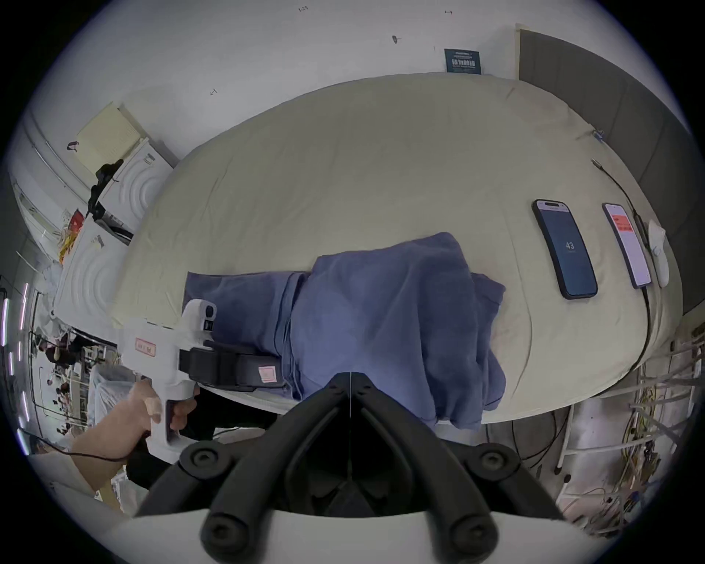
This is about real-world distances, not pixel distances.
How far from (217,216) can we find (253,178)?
0.120 m

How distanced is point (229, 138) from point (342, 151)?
0.766 meters

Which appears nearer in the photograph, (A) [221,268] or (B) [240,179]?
(A) [221,268]

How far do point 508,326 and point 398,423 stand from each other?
190 mm

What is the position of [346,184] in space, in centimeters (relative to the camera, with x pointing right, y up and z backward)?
(-0.9, 15.6, -31.0)

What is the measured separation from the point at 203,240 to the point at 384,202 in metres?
0.376

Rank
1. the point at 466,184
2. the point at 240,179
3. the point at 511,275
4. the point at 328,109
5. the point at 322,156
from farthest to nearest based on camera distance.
the point at 328,109
the point at 240,179
the point at 322,156
the point at 466,184
the point at 511,275

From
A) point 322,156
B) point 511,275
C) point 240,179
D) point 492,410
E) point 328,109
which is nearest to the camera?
point 492,410

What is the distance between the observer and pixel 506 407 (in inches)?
5.83

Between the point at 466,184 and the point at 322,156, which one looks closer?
the point at 466,184

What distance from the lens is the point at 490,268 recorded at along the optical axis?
0.204 m

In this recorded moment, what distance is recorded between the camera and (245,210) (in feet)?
1.182

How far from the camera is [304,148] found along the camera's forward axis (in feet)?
1.308

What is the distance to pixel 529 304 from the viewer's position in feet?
0.579

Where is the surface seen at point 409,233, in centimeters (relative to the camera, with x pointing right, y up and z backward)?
(7.0, 6.0, -24.8)

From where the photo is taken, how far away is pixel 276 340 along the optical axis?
8.93 inches

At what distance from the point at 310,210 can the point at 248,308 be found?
0.562ft

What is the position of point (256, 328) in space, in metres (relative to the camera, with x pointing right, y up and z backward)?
(-0.119, -0.057, -0.238)

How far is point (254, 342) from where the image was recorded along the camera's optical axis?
0.764ft

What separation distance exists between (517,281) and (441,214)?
0.413 ft

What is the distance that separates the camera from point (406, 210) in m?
0.262

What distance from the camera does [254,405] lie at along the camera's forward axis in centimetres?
25.2

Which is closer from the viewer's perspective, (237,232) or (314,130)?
(237,232)
